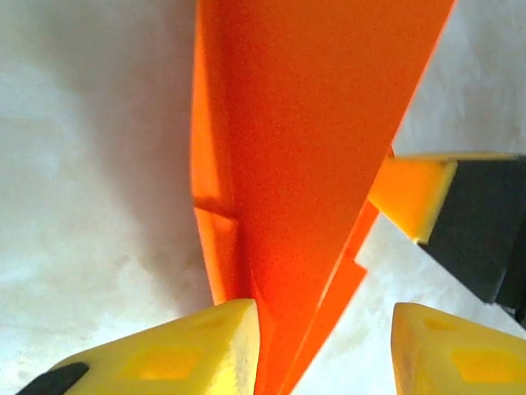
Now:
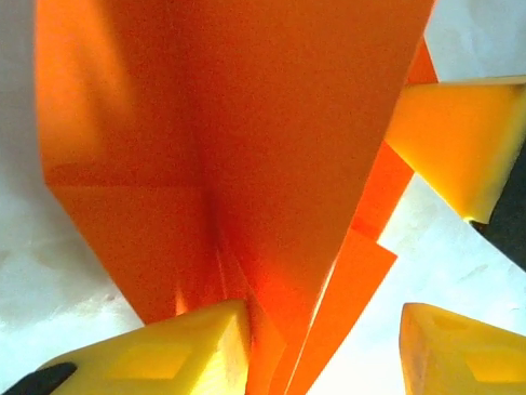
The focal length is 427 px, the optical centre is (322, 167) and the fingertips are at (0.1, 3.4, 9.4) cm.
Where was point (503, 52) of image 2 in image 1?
[431, 136]
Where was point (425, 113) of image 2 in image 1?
[389, 172]
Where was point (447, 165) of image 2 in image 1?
[402, 208]
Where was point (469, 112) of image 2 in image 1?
[414, 176]
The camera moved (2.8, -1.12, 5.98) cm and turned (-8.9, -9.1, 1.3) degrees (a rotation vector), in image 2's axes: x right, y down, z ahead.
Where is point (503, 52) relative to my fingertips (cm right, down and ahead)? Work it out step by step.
In image 1: (431, 136)
Lens distortion: small
With the camera's turn undone = (431, 136) rotated by (8.9, 9.1, -1.3) degrees = (509, 61)
Shift in y = 61 − 52 = 9 px, too small to triangulate
Depth by eye ≈ 16.4 cm
Right of the camera = (x − centre x) × depth / focal length = (503 − 322) × 16.4 / 427 = 7.0 cm
Down from the camera = (y − centre y) × depth / focal length = (52 − 167) × 16.4 / 427 = -4.4 cm
Offset = (right, down, depth) − fingertips = (7.0, -4.4, 16.4) − (0.1, 3.4, 9.4) = (6.9, -7.8, 7.0) cm
Between the fingers? no
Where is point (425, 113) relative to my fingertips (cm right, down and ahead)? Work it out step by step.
In image 1: (389, 172)
Lens distortion: small
With the camera's turn undone = (389, 172) rotated by (8.9, 9.1, -1.3) degrees = (461, 102)
Shift in x = 461 − 425 = 36 px
Pixels from centre = 461 − 322 = 139 px
Depth = (focal length × move right − pixels from centre × move ahead) / shift = (427 × 2.8 − 139 × 5.98) / 36 = (1195.6 − 831.22) / 36 = 364.38 / 36 = 10.1 cm
Right of the camera = (x − centre x) × depth / focal length = (425 − 322) × 10.1 / 427 = 2.4 cm
Down from the camera = (y − centre y) × depth / focal length = (113 − 167) × 10.1 / 427 = -1.3 cm
Offset = (right, down, depth) − fingertips = (2.4, -1.3, 10.1) − (0.1, 3.4, 9.4) = (2.3, -4.7, 0.7) cm
Between the fingers? no
